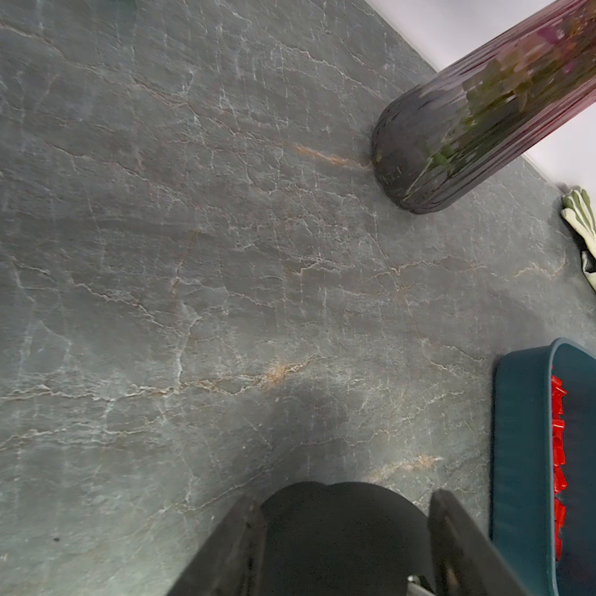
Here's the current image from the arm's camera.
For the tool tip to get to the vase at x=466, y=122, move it 9.8 cm right, 8.6 cm up and 24.4 cm forward.
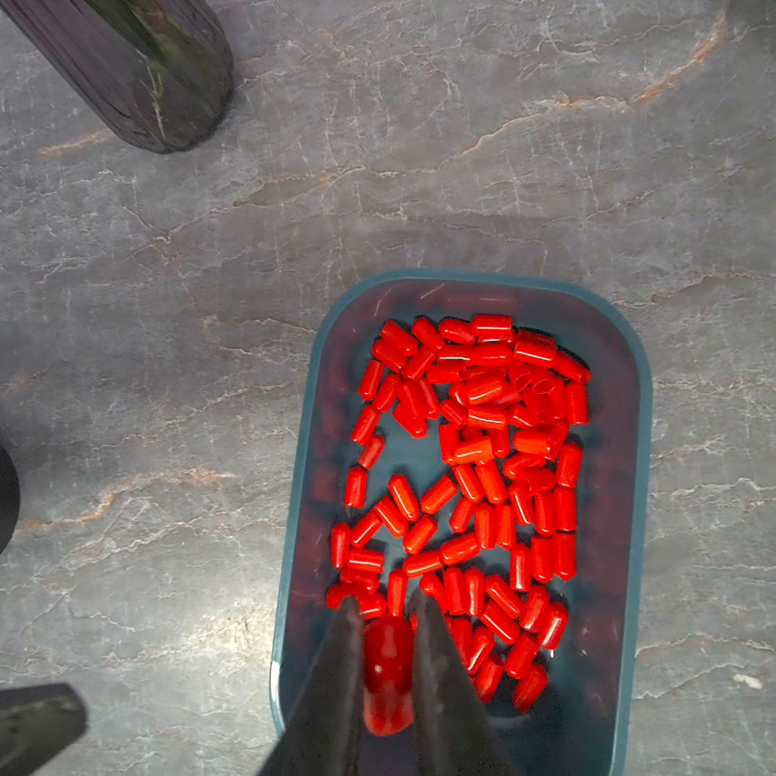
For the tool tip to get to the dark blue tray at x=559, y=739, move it 9.3 cm right, 17.7 cm down and 6.6 cm forward.
